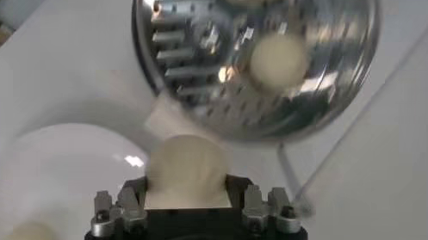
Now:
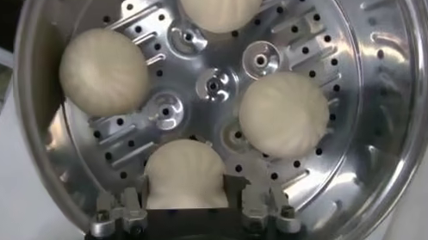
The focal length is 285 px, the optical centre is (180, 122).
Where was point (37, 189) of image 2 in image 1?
[58, 74]
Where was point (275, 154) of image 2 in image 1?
[268, 82]
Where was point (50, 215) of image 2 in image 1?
[62, 98]
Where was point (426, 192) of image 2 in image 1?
[334, 167]
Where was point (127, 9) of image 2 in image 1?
out of view
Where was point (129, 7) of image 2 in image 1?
out of view
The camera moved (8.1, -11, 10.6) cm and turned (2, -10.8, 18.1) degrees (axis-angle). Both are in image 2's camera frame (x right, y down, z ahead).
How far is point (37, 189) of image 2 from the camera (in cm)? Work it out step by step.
Same point in image 1: (58, 74)
Lens distortion: small
Without the rotation = (58, 74) rotated by (-2, 10.8, -18.1) degrees = (110, 116)
Disparity in x = 110 - 37 = 73 px
Pixels from centre = 110 - 180 = -70 px
Depth = (focal length * move right - pixels from centre * move ahead) / disparity = (285 * 8.1 - (-70) * 10.6) / 73 = (2308.5 - (-742)) / 73 = 3050.5 / 73 = 41.8 cm
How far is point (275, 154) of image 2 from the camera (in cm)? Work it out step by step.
Same point in image 1: (268, 82)
Lens distortion: small
Without the rotation = (268, 82) rotated by (-2, 10.8, -18.1) degrees = (312, 53)
Disparity in y = 53 - 154 = -101 px
Pixels from centre = 53 - 122 = -69 px
Depth = (focal length * move down - pixels from centre * move ahead) / disparity = (285 * (-11) - (-69) * 10.6) / (-101) = (-3135 - (-731.4)) / (-101) = -2403.6 / (-101) = 23.8 cm
